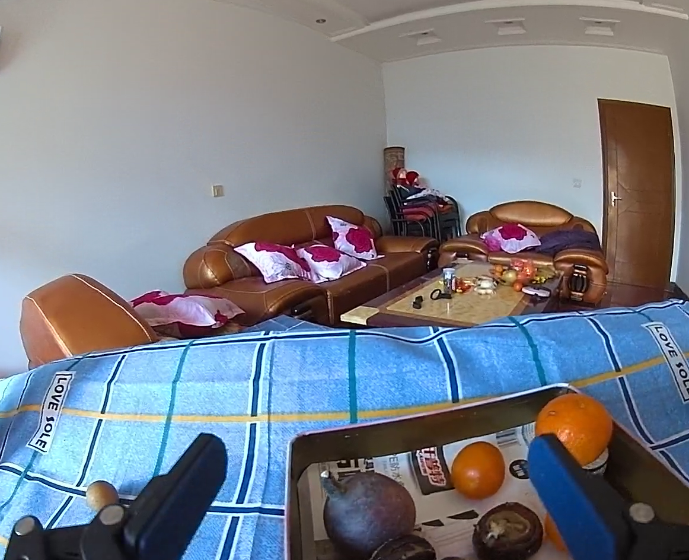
Question: Which of these two is further from the camera: the big orange near column 573, row 429, pixel column 220, row 175?
Answer: Pixel column 220, row 175 lies farther out.

Question: What depth does the camera see the dark purple round fruit near column 368, row 512 at?
Answer: Around 14.3 centimeters.

Question: Which has the larger distance to the camera, pixel column 301, row 157 or pixel column 368, row 428?
Answer: Pixel column 301, row 157 is farther.

Question: the depth at pixel column 584, row 219?
Answer: Depth: 306.9 centimeters.

Question: pixel column 664, row 250 vs pixel column 134, row 471, which is further away
Answer: Pixel column 664, row 250 is the more distant one.

Question: What depth would a depth sensor at the camera report for pixel column 272, row 480?
Answer: I'd say 22.1 centimeters.

Question: How far apart are pixel column 134, row 471 and the big orange near column 573, row 429 in real space, point to point?
Answer: I'd say 30.9 centimeters.

